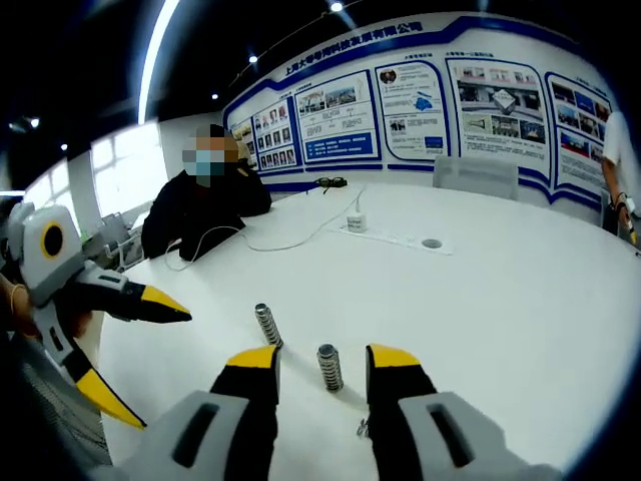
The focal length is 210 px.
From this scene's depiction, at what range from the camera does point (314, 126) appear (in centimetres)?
245.1

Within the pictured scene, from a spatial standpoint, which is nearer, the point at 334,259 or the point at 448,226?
the point at 334,259

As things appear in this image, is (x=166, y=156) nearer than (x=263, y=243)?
No

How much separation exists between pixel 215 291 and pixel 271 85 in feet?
11.482

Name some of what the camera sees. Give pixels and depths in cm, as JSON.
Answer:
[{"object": "upright spring", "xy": [330, 368], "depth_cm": 14.2}]

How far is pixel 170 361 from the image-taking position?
0.598 feet

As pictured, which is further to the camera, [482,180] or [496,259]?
[482,180]

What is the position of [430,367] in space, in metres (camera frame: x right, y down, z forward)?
(0.100, 0.113, 0.157)

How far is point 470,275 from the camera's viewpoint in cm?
26.6

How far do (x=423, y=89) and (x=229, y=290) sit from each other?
220.5 centimetres

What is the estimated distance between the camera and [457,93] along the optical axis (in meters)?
1.223

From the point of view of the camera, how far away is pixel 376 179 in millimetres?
2274

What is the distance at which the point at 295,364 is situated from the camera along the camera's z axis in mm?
187

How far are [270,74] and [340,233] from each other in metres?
3.470

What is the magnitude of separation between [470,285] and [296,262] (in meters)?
0.294

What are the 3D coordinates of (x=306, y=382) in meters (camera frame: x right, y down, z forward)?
(-0.016, 0.125, 0.166)

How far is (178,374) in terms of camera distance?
16.7cm

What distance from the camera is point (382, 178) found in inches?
87.54
